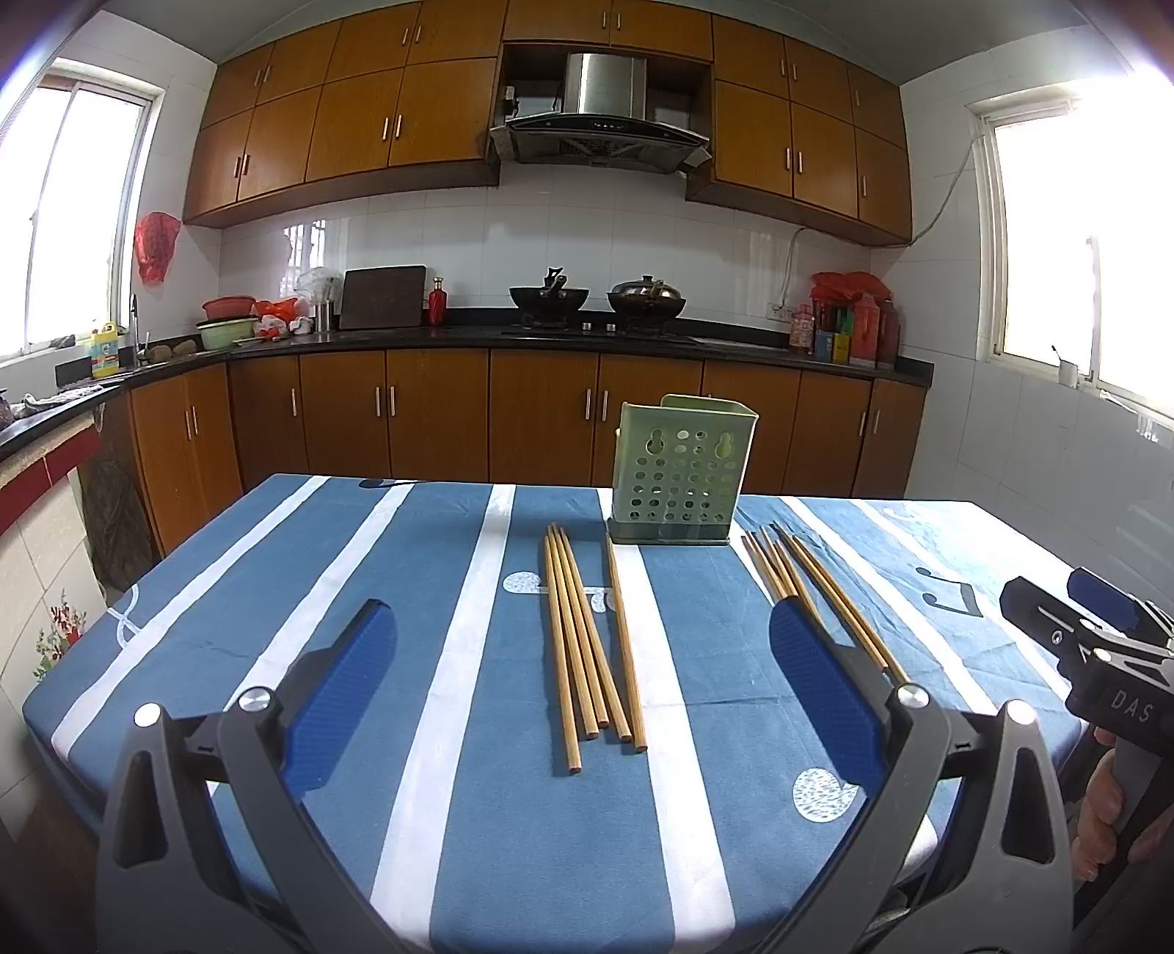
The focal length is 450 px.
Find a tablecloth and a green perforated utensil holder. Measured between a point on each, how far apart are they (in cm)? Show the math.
Tablecloth: pixel (367, 588), depth ≈ 33.7 cm
Green perforated utensil holder: pixel (679, 474), depth ≈ 42.8 cm
Gap across the image ≈ 28.8 cm
Depth gap = 42.8 − 33.7 = 9.1 cm
Total distance = √(gap across the image² + depth gap²) = √(28.8² + 9.1²) = 30.2 cm
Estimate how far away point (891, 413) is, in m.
1.64
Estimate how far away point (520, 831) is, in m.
0.16
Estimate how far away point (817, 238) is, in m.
1.89
